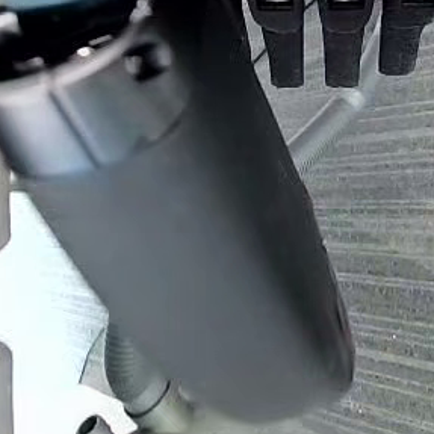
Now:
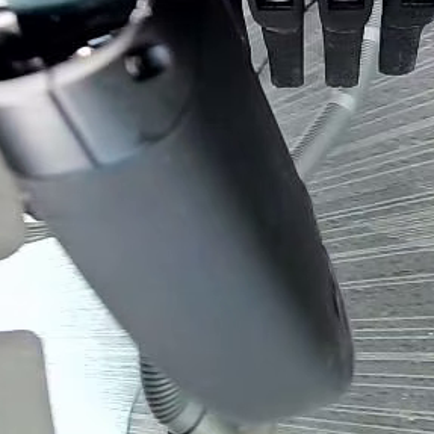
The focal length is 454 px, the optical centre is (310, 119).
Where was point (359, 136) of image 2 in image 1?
[358, 131]
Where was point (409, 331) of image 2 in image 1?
[373, 329]
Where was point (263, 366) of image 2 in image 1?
on the gripper
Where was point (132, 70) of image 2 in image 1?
on the gripper
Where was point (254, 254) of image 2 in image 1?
on the gripper
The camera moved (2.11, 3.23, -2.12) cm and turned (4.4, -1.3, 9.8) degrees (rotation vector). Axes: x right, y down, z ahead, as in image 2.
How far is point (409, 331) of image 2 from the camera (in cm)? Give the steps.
Same point in image 1: (373, 329)
Lens distortion: small
Without the rotation = (373, 329) rotated by (-4.4, 1.3, -9.8) degrees = (426, 358)
Parallax in y = 358 - 331 = 27 px
Pixels from centre = 358 - 119 = 239 px
Depth = (focal length · move down - pixels from centre · move ahead) / parallax = (454 · 3.23 - 239 · (-2.12)) / 27 = (1466.42 - (-506.68)) / 27 = 1973.1 / 27 = 73.1 cm
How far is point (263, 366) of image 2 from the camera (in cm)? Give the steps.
Same point in image 1: it moves with the camera, so can't triangulate
Estimated depth ≈ 6.7 cm
